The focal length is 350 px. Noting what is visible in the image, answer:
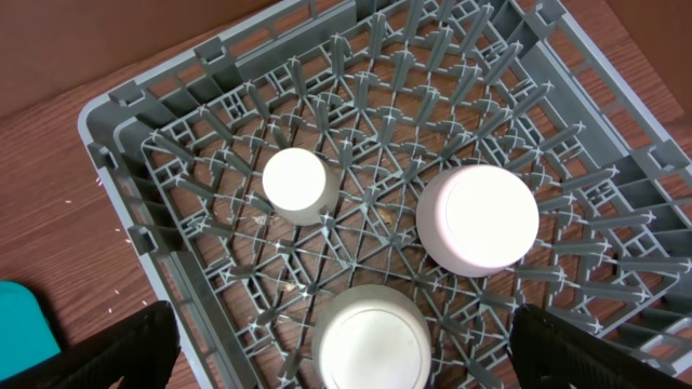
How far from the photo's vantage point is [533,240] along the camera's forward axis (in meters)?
0.323

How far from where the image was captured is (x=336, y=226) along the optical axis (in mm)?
411

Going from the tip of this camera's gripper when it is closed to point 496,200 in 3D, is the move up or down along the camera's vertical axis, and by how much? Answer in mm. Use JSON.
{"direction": "up", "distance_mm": 28}

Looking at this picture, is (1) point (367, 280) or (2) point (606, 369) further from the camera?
(1) point (367, 280)

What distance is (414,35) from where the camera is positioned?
0.440 metres

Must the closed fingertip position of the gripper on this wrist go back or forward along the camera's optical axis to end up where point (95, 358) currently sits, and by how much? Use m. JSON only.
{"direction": "back", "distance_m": 0.030}

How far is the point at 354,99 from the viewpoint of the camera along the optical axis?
0.428 metres

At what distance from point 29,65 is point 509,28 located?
0.569m

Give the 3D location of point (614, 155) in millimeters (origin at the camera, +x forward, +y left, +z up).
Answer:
(388, -304, 43)

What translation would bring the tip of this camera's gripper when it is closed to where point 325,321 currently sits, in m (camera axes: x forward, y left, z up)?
(0.231, 0.015, -0.085)

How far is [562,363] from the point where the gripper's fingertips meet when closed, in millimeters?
51

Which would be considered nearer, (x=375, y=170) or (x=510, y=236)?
(x=510, y=236)

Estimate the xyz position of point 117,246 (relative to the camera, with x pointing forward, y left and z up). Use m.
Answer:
(0.419, 0.272, -0.065)

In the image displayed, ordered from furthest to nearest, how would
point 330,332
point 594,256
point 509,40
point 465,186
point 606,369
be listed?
1. point 509,40
2. point 594,256
3. point 465,186
4. point 330,332
5. point 606,369

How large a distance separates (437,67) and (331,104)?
0.457ft

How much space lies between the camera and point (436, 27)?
1.511 ft

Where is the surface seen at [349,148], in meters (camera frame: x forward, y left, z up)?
(0.396, -0.008, 0.050)

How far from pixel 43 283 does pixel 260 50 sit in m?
0.377

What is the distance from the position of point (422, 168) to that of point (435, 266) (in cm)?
11.7

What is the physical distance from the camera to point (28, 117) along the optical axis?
1.486 ft

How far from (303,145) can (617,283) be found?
383 mm

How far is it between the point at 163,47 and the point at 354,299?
40.7 centimetres

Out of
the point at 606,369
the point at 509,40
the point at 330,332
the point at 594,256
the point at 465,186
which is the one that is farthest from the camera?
the point at 509,40

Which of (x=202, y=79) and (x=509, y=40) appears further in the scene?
(x=509, y=40)

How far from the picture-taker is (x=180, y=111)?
42.0 cm

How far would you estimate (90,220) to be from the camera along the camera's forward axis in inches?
16.77

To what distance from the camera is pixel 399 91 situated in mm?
437
